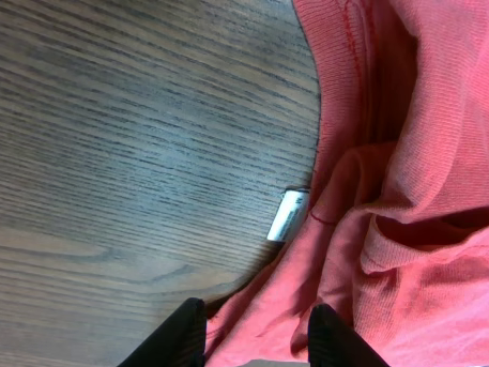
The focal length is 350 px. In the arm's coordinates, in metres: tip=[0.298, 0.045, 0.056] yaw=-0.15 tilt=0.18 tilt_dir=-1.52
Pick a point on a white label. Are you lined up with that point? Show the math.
White label: pixel (291, 213)
Going straight down, the gripper lands at: (252, 180)
Offset right in the image ≈ 0.018 m
Offset up in the image ≈ -0.019 m
Image right, in the arm's axes = (cos(yaw), sin(yaw)) = (cos(-0.15), sin(-0.15)) = (0.989, -0.149)
Image up, in the arm's axes = (-sin(yaw), cos(yaw)) = (0.149, 0.989)
Move = offset right × image right + offset up × image up = 0.018 × (0.989, -0.149) + (-0.019) × (0.149, 0.989) = (0.015, -0.021) m
Target = tip + move = (0.298, 0.045) + (0.015, -0.021) = (0.313, 0.024) m
Distance to move = √(0.015² + (-0.021)²) = 0.026 m
Lined up (within 0.02 m)? 0.026 ≥ 0.02, so no
